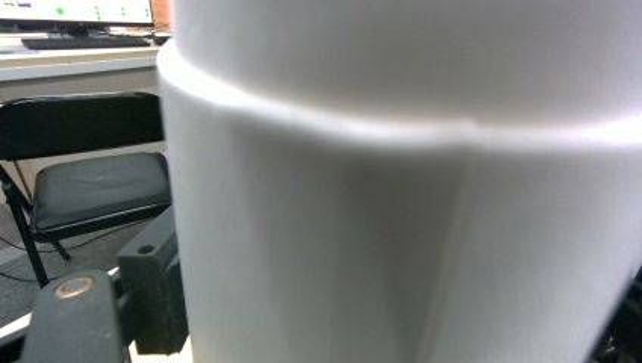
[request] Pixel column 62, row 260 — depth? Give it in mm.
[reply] Approximately 1322 millimetres
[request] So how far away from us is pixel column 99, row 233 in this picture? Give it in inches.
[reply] Approximately 58.3 inches
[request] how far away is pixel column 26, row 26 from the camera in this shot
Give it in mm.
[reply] Approximately 1313 millimetres
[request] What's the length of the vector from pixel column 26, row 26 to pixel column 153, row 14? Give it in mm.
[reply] Approximately 502 millimetres
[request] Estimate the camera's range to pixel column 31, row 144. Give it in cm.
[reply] Approximately 77.4 centimetres
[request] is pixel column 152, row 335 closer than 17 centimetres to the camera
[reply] Yes
